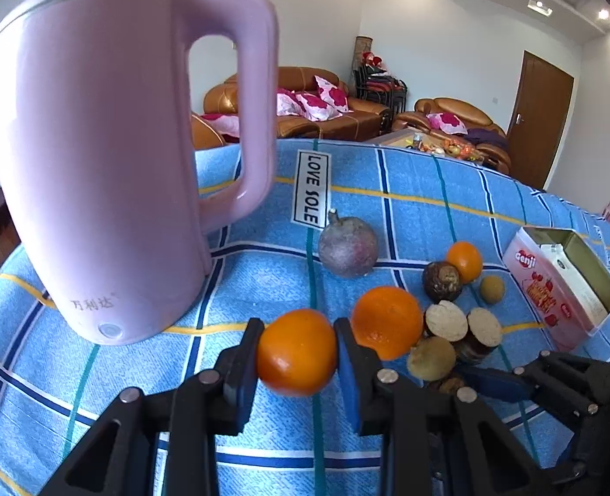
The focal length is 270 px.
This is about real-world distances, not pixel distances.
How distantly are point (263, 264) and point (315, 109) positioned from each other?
230.2cm

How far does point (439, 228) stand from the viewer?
25.8cm

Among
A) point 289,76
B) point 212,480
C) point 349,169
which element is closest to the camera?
point 212,480

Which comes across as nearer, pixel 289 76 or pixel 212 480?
pixel 212 480

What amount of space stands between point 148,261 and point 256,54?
0.433ft

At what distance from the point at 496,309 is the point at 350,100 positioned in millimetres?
3409

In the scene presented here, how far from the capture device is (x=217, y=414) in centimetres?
6.4

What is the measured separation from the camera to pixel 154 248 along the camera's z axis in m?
0.14

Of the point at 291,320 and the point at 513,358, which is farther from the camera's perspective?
the point at 513,358

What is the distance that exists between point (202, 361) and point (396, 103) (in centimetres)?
401.7

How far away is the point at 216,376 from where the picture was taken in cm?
7.6

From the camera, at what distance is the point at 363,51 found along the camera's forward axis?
3.27m

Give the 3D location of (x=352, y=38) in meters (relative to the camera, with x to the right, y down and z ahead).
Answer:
(0.744, -3.191, 3.104)

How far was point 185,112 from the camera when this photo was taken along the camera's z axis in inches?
5.02

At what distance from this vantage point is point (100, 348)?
13.6 centimetres

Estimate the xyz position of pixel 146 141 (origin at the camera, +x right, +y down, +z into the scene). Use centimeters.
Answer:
(-7.6, -5.2, 10.6)

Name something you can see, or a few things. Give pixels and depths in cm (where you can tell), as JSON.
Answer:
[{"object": "open pink snack box", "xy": [568, 283]}, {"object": "tall pink kettle", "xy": [101, 156], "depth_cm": 8.7}, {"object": "cloth", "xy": [262, 475], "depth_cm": 9.4}]

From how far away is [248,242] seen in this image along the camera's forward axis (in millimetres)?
221
